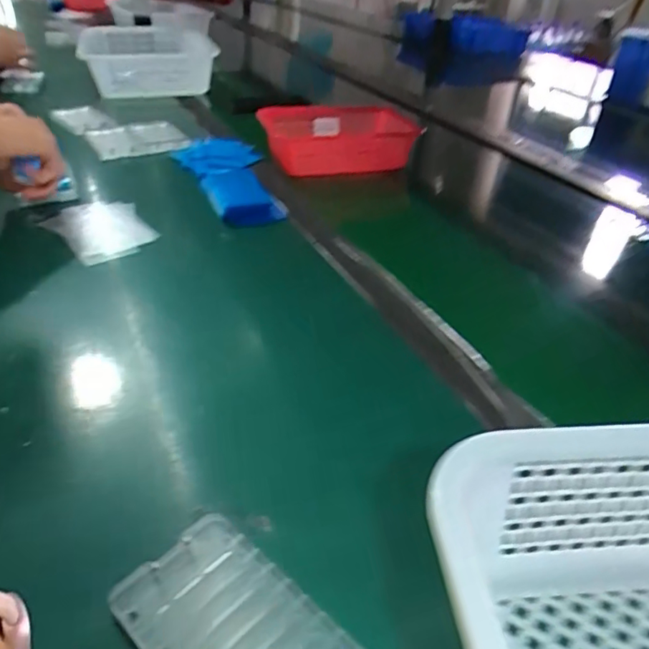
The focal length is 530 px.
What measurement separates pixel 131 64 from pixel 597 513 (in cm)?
113.1

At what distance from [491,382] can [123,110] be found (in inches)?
38.79

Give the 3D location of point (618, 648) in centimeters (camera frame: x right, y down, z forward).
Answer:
(14.2, 15.7, 25.9)

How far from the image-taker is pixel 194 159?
0.79 m

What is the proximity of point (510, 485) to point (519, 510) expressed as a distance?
0.02 meters

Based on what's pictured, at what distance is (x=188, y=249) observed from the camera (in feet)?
1.99

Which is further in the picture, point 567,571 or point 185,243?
point 185,243

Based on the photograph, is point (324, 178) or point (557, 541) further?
point (324, 178)

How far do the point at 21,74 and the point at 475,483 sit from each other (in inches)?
48.65

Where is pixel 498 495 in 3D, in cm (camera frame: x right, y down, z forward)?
(8.6, 8.5, 26.6)

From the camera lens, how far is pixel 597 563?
0.29 m

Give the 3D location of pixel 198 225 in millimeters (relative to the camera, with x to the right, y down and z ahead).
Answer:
(-151, -119, 643)

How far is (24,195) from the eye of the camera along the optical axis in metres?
0.63

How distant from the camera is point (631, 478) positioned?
0.27 metres

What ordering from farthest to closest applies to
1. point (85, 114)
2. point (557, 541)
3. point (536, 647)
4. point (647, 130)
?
point (647, 130) > point (85, 114) > point (557, 541) > point (536, 647)

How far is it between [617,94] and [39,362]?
1373 millimetres

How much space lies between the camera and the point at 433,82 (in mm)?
1954

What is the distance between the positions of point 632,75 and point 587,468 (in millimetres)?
1309

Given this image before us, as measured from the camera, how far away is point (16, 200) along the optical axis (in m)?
0.64

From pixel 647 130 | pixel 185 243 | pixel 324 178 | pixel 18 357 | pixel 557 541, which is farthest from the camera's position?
pixel 647 130

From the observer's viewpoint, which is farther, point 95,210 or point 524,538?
point 95,210

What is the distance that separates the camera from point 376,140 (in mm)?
776

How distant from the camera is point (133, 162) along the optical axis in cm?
81.6
